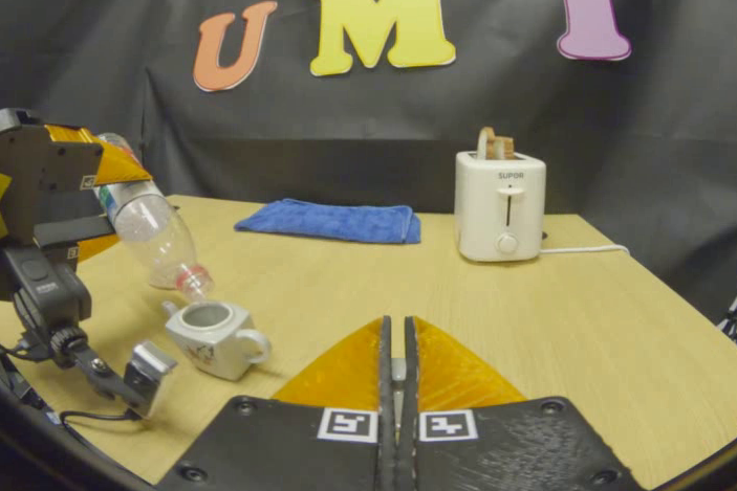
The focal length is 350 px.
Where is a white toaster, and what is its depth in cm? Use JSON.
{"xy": [500, 184], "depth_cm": 46.0}
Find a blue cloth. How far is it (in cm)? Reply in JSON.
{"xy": [355, 224], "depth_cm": 66.4}
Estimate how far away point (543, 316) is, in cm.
33.0
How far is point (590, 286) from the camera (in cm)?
38.8
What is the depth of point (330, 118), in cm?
80.4
